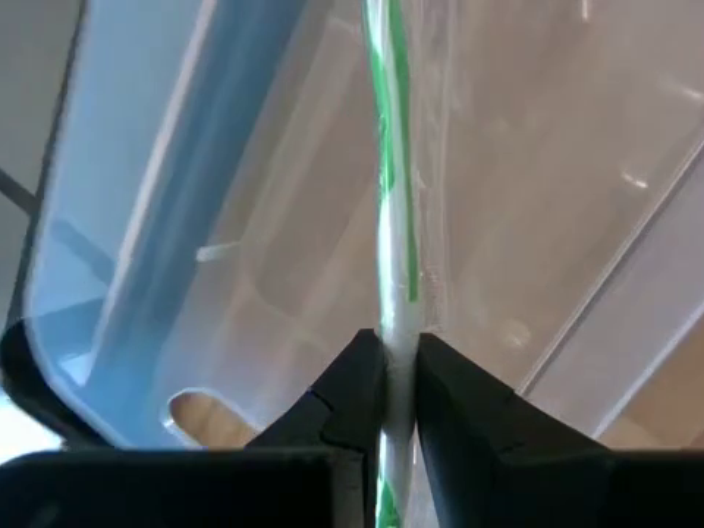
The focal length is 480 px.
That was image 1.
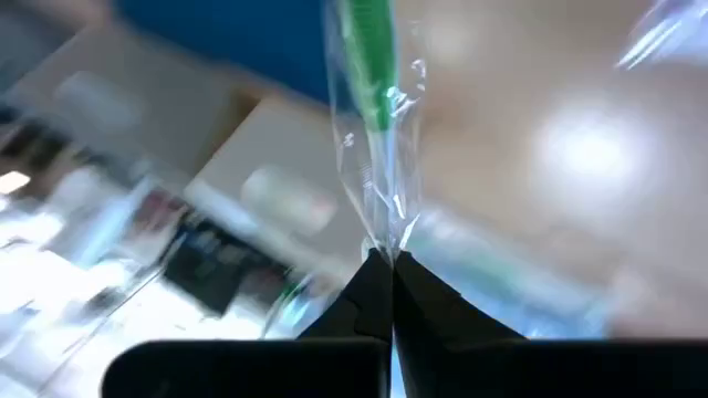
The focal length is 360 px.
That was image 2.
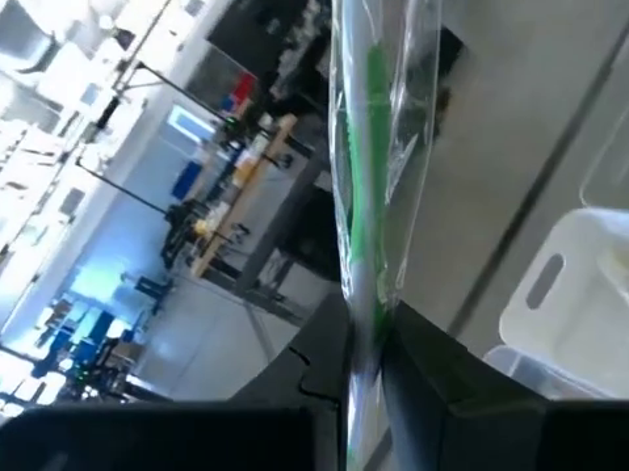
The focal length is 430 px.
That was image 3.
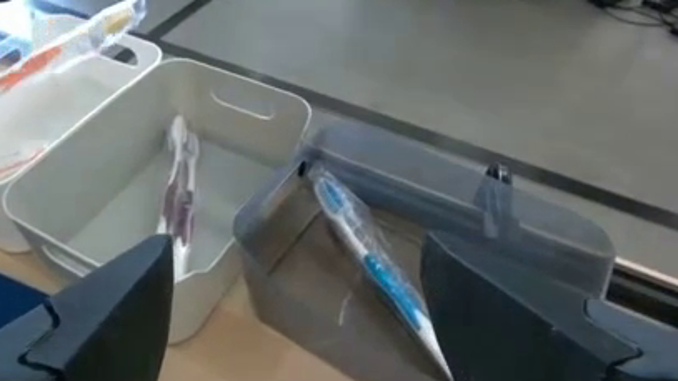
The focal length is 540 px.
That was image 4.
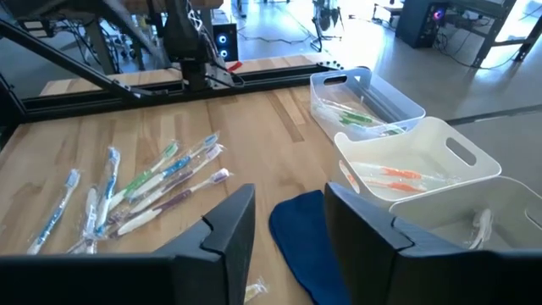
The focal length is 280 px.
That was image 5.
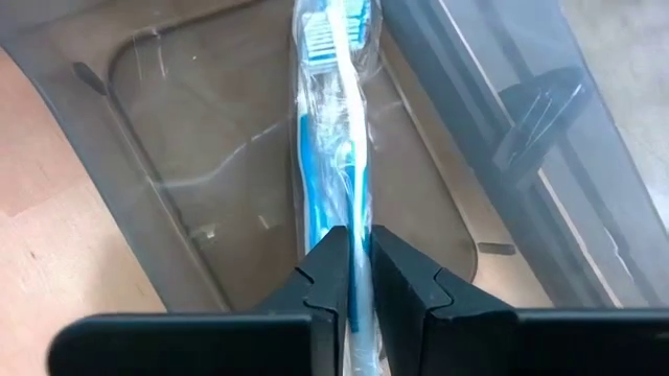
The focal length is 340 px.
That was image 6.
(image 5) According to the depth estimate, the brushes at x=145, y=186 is 42.7cm from the camera.
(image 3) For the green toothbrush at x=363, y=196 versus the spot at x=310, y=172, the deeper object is the spot at x=310, y=172.
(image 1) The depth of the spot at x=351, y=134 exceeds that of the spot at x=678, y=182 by 3.4cm.
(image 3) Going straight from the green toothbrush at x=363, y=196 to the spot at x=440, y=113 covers 307.1cm.
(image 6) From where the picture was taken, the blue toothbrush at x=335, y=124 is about 11.9cm away.
